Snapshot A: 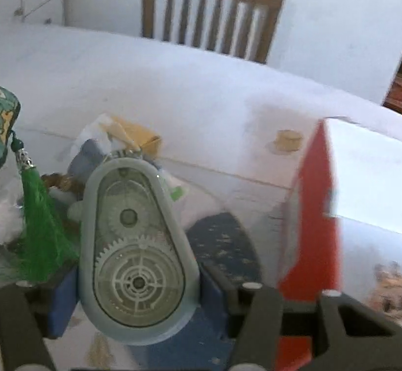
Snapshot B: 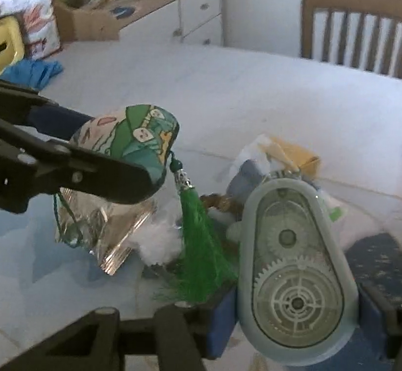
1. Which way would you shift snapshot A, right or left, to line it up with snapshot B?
right
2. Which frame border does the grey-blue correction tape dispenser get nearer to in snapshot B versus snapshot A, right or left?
right
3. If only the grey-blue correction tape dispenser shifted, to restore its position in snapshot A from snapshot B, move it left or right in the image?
left
